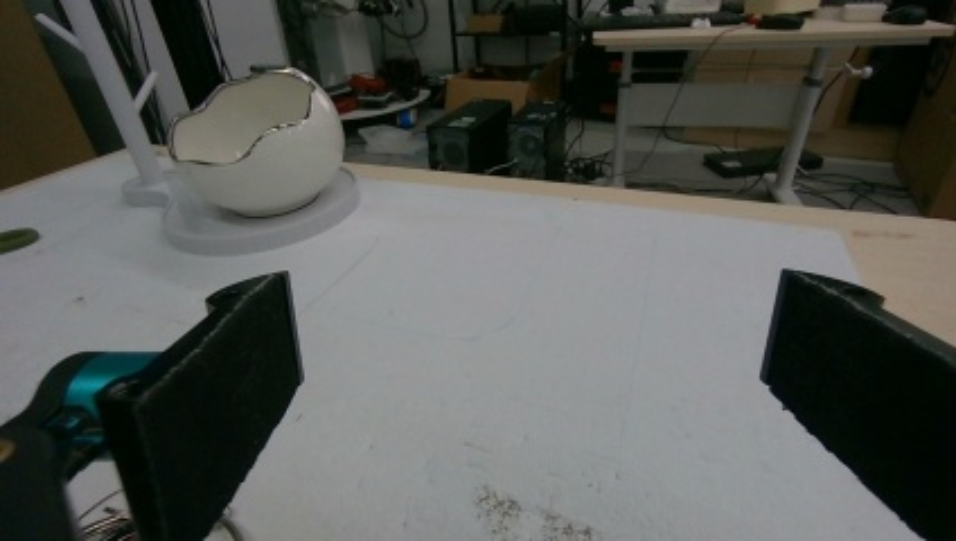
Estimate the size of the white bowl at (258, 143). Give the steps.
Physical size ≈ 12.1 cm
Edges: (184, 171), (338, 120)
Size in the image = √((338 − 184)² + (171 − 120)²) = 162 px
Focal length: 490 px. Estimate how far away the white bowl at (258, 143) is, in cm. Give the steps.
Distance = focal length × physical size ÷ size in the image = 490 × 12.1 ÷ 162 = 36.6 cm
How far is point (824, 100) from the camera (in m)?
1.956
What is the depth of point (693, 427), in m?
0.219
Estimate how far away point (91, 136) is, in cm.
155.1
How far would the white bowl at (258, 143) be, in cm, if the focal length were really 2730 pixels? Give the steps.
Distance = focal length × physical size ÷ size in the image = 2730 × 12.1 ÷ 162 = 203.9 cm
